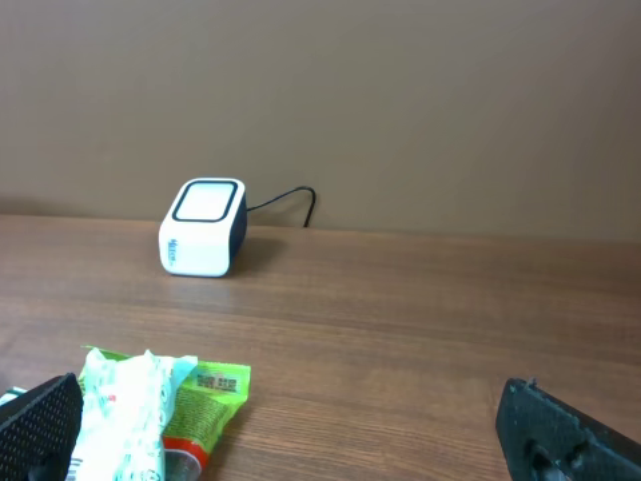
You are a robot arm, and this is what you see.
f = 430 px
Would the gripper still be short of the green packet near (x=211, y=394) after advancing 9 centimeters in the direction it points? -> Yes.
need to line the fingers up with the green packet near (x=211, y=394), which way, left or right? -> left
